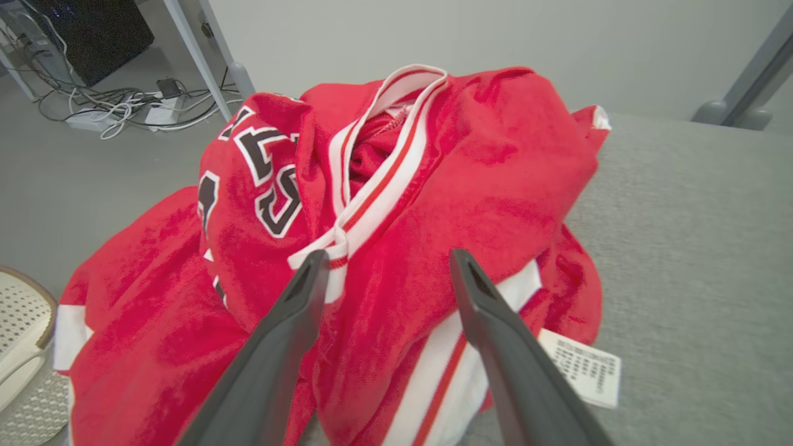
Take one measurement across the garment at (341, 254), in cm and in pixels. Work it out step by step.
True size ≈ 28.7 cm
Edges: (93, 256), (586, 254)
Size in pixels = √((586 - 93)² + (256 - 254)²) = 493 px
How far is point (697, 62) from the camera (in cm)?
45.3
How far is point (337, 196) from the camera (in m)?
0.154
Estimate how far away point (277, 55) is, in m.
0.687
